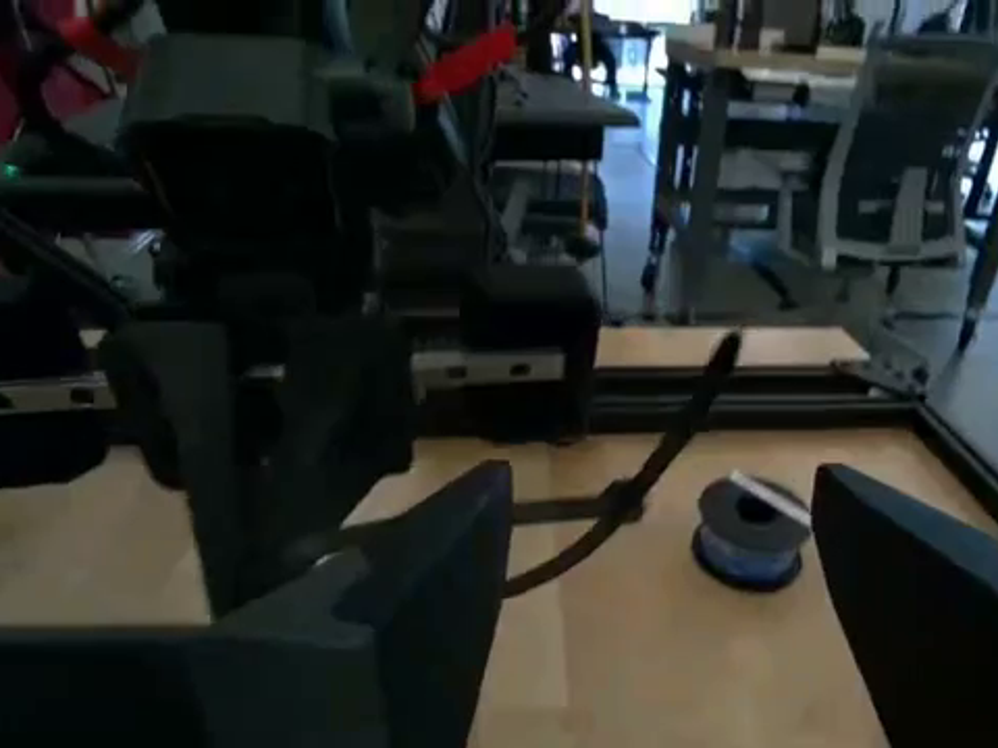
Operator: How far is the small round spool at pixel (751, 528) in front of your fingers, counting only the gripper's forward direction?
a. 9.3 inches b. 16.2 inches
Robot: a. 9.3 inches
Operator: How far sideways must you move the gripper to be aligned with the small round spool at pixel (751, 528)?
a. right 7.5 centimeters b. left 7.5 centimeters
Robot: a. right 7.5 centimeters
